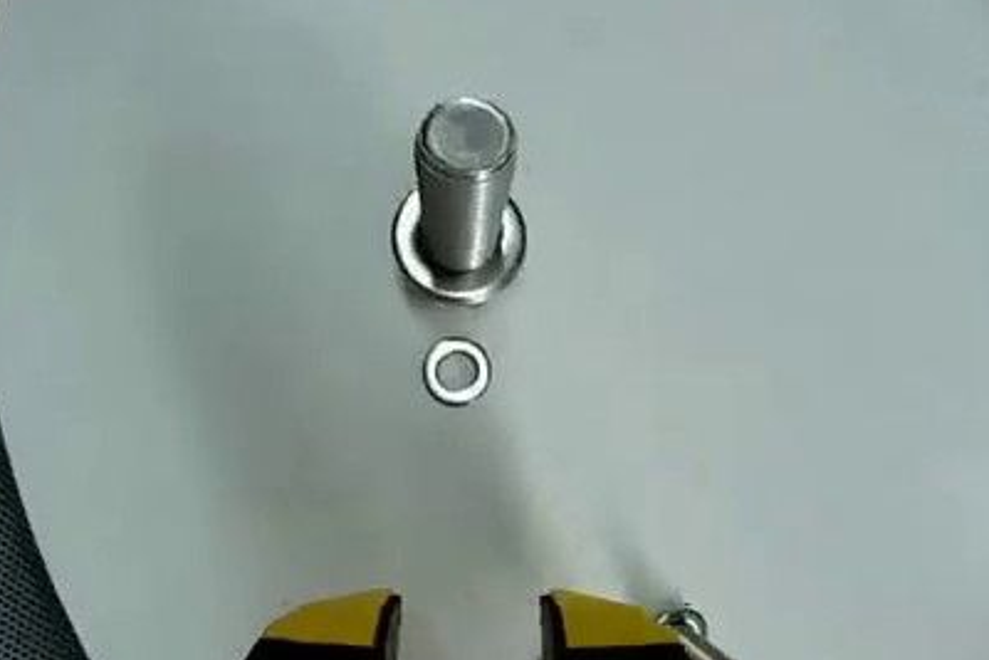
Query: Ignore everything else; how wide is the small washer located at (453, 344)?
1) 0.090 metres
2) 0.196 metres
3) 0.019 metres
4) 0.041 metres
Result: 3
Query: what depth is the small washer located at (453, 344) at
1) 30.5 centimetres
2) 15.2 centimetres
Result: 2
